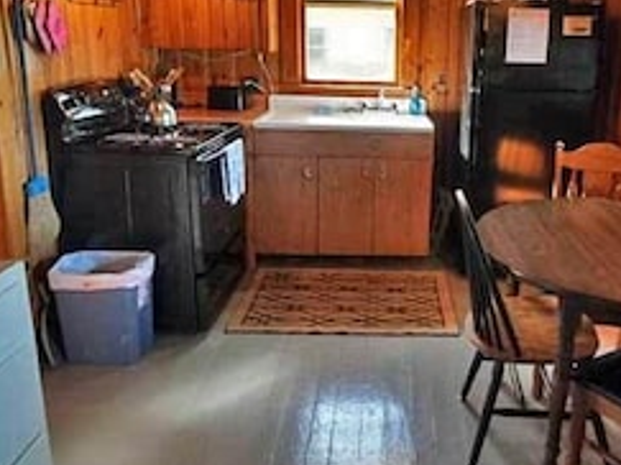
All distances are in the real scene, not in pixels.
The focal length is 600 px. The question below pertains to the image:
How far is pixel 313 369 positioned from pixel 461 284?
1.22 metres

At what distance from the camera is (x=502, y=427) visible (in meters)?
2.30

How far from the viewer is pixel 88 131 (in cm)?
312

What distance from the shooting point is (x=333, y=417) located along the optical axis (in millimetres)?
2430

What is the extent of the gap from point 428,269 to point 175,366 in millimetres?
1662

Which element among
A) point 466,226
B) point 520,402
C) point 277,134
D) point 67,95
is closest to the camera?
point 466,226

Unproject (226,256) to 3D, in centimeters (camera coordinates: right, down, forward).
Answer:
(-49, 12, 400)

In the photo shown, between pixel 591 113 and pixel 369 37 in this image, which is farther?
pixel 369 37

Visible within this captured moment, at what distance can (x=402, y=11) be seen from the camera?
13.1 ft

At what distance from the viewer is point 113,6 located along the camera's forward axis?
3.61 m

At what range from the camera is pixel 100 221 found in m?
3.08

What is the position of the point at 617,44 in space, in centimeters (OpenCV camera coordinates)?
(189, -116, 331)

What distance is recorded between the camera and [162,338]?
3107 mm

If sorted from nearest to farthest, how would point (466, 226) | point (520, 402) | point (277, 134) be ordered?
point (466, 226), point (520, 402), point (277, 134)

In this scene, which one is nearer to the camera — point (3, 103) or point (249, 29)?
point (3, 103)

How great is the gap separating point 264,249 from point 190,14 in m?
1.57

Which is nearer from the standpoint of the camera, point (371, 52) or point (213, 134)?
point (213, 134)

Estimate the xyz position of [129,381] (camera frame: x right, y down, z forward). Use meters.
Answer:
(-0.72, 0.60, 2.76)

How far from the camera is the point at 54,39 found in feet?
9.45

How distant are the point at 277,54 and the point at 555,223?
266 centimetres

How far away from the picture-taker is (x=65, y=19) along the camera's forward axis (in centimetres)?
306

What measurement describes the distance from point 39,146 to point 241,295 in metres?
1.28

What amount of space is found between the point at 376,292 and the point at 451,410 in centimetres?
114
